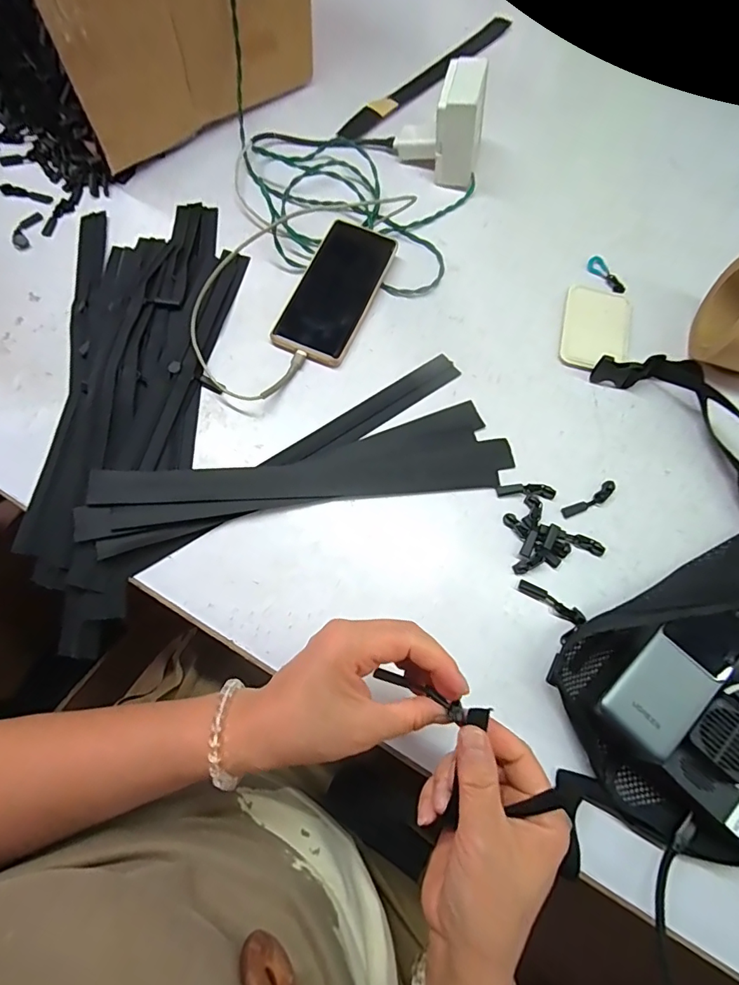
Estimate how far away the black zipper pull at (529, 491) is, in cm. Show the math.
Edges: (495, 490), (556, 493)
Real size across the line of sight ≈ 5.6 cm
Size in the image = sqrt((556 - 495)^2 + (493 - 490)^2) = 61 px
Focal length ≈ 460 px
Distance from the camera = focal length * real size / size in the image = 460 * 5.6 / 61 = 42.2 cm
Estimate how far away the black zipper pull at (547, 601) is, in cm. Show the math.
Edges: (517, 583), (584, 622)
Real size across the line of sight ≈ 6.6 cm
Size in the image = sqrt((584 - 517)^2 + (622 - 583)^2) = 78 px
Distance from the camera = focal length * real size / size in the image = 460 * 6.6 / 78 = 38.9 cm
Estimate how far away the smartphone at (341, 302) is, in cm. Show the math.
Edges: (373, 231), (308, 357)
Real size across the line of sight ≈ 14.8 cm
Size in the image = sqrt((373 - 308)^2 + (357 - 231)^2) = 142 px
Distance from the camera = focal length * real size / size in the image = 460 * 14.8 / 142 = 47.9 cm
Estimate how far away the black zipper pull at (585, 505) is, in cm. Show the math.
Edges: (563, 517), (615, 485)
Real size across the line of sight ≈ 5.7 cm
Size in the image = sqrt((615 - 563)^2 + (517 - 485)^2) = 61 px
Distance from the camera = focal length * real size / size in the image = 460 * 5.7 / 61 = 43.0 cm
